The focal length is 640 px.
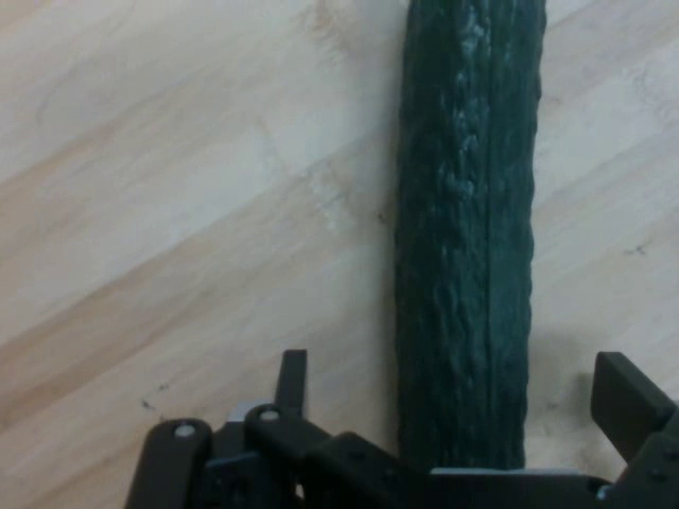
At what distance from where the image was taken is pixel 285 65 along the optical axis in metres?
0.216

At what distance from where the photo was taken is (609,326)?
203mm

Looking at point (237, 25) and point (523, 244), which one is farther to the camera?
point (237, 25)

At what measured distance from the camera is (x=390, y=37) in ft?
0.709

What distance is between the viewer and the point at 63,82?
0.216 metres

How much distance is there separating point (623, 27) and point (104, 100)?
6.82 inches

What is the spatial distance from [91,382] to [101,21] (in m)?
0.120

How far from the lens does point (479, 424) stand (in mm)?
168

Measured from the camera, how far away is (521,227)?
177 mm

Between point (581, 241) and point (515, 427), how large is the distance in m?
0.068

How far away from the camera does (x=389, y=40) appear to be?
0.216m

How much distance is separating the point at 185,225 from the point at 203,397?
2.19 inches

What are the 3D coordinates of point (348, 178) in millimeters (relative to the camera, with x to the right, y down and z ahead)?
(3, -25, 211)

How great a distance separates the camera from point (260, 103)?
0.703ft

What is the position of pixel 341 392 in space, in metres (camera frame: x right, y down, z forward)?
(0.000, 0.044, 0.203)

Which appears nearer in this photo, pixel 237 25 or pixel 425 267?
pixel 425 267

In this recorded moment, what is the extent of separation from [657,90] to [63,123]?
0.640ft

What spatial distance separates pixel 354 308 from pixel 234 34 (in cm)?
10.0

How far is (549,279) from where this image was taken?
8.05 inches

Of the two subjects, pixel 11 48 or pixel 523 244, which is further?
pixel 11 48

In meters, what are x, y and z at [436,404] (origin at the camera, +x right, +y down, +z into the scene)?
(0.025, 0.040, 0.170)
